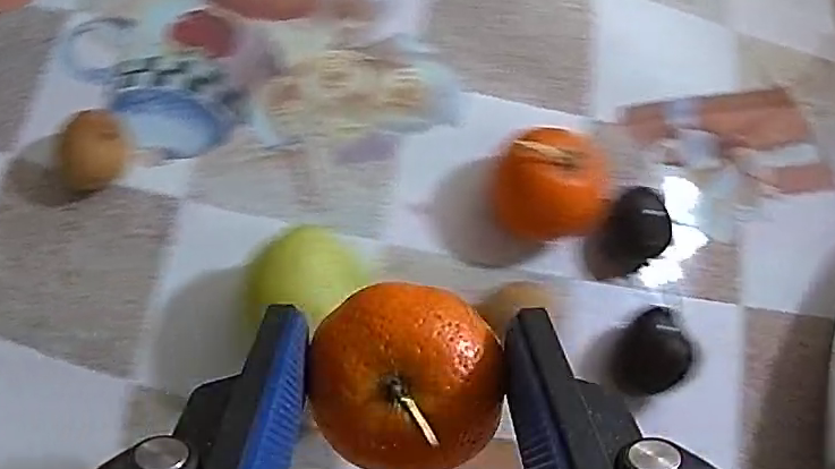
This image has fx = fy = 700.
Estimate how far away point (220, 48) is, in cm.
24.1
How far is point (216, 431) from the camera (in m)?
0.082
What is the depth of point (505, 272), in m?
0.219
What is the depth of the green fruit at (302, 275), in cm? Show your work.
Actual size ≈ 3.4 cm
Endpoints: (246, 322), (343, 242)
Size in the image = sqrt((343 - 246)^2 + (322 - 242)^2) = 126 px
Distance = focal length * actual size / size in the image = 700 * 3.4 / 126 = 18.9 cm
